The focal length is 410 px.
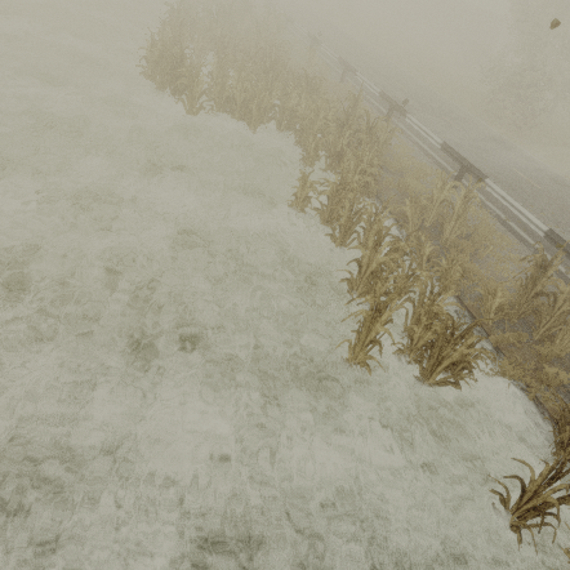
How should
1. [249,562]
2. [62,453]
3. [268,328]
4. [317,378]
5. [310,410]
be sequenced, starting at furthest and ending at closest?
1. [268,328]
2. [317,378]
3. [310,410]
4. [62,453]
5. [249,562]

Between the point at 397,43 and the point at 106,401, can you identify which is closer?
the point at 106,401

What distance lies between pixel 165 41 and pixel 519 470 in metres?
14.4

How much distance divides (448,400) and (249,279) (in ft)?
13.5

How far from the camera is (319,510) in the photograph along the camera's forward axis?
5272mm

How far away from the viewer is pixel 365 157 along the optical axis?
9949 mm

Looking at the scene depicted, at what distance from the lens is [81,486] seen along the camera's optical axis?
16.2 feet

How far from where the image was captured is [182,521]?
16.1ft

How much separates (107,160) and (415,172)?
7.93 m

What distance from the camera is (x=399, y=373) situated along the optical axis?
7.14 metres

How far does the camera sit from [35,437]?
204 inches

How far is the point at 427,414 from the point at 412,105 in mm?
16534

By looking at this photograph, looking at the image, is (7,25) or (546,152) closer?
(7,25)

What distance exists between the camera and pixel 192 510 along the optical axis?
5.00 metres

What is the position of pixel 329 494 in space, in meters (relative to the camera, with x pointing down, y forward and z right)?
(2.55, 5.43, 0.58)

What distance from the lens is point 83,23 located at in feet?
55.3

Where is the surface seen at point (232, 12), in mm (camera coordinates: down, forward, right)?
(-13160, 18732, -2499)

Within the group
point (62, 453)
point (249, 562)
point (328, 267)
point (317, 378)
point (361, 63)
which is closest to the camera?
point (249, 562)

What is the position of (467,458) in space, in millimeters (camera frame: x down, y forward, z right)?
(2530, 6228, 2728)

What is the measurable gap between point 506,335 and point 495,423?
1.61 meters

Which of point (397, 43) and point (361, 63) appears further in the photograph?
point (397, 43)

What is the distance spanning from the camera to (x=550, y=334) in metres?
7.61

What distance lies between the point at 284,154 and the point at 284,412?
865cm
